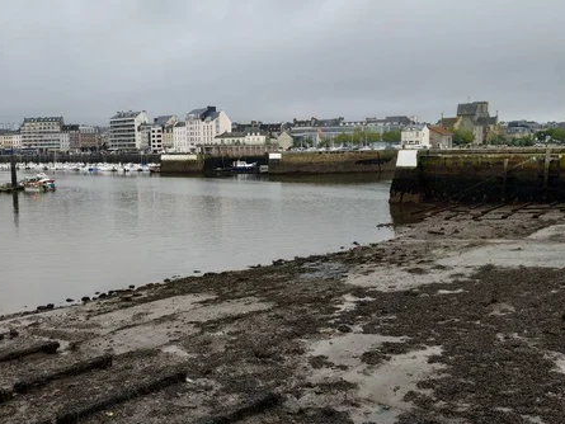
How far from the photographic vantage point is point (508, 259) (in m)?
15.8

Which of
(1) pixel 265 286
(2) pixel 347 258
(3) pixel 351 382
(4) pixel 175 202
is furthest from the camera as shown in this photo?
(4) pixel 175 202

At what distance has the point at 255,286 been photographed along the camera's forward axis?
14.3 metres

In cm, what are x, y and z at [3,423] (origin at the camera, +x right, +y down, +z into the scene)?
(-302, 229, 610)

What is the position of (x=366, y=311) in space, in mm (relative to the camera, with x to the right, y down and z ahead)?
(1507, 1804, 10606)

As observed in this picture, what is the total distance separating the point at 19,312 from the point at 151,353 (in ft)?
19.7

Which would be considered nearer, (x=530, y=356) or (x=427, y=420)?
(x=427, y=420)

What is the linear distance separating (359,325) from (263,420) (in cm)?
393

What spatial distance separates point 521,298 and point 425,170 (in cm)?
2687

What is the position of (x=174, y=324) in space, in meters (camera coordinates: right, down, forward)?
(-1.96, 2.04, 10.43)

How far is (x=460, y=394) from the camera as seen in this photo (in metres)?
6.60

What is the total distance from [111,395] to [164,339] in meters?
2.79

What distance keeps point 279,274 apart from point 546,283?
6.70m

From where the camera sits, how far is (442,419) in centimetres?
599

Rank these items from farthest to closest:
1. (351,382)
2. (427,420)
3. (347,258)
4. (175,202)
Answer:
1. (175,202)
2. (347,258)
3. (351,382)
4. (427,420)

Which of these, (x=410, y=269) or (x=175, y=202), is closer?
(x=410, y=269)

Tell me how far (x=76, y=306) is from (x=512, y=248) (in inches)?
492

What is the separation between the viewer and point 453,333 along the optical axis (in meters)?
8.95

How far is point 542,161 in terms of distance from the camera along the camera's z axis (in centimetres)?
3235

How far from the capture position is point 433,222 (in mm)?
26757

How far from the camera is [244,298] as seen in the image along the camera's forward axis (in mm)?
12562

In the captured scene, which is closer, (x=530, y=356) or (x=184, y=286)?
(x=530, y=356)

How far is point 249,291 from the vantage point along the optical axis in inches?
534
